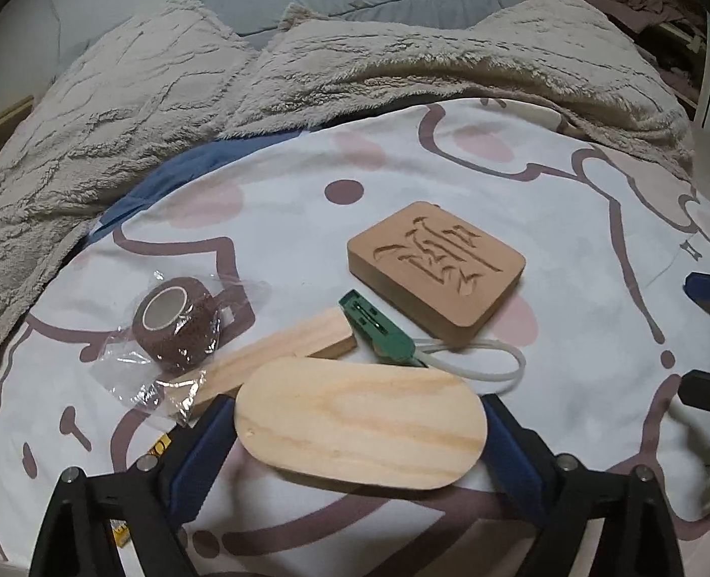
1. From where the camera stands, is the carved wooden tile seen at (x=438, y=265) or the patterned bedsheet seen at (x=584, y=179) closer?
The carved wooden tile
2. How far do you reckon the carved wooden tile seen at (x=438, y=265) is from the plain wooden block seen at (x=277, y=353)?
About 8.3 cm
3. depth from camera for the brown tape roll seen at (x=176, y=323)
About 12.8 cm
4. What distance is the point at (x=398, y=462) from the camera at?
About 8.7 cm
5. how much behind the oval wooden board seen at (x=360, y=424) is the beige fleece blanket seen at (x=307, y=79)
About 16.7 cm
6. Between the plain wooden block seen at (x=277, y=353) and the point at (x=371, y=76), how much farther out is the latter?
About 13.2 cm
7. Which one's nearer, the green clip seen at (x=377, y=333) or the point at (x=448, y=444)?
The point at (x=448, y=444)
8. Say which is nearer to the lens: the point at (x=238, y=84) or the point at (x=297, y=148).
The point at (x=297, y=148)
